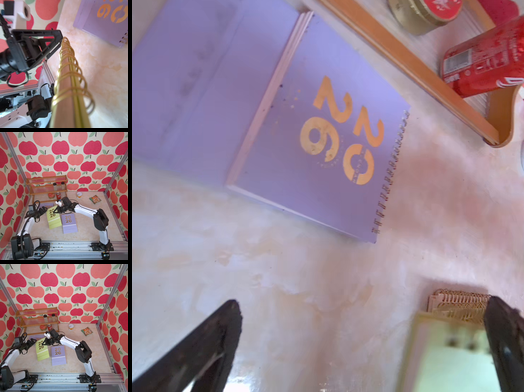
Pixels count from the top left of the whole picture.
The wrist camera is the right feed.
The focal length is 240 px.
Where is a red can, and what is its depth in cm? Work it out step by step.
Position in the image: (498, 57)
Endpoints: (489, 29), (515, 85)
Apparent size = √((515 − 489)² + (85 − 29)²) = 62 px
Real size ≈ 6.5 cm
Distance = focal length × real size / apparent size = 240 × 6.5 / 62 = 25.2 cm
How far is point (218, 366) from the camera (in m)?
0.082
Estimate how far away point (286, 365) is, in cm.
18.4
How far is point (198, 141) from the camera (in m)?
0.158
